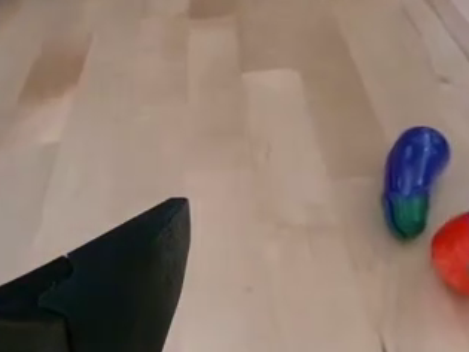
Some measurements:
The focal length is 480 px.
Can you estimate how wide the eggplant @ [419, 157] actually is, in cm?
2.9 cm.

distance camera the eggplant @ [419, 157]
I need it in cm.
28.7 cm.

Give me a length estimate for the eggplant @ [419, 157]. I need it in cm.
7.0 cm.

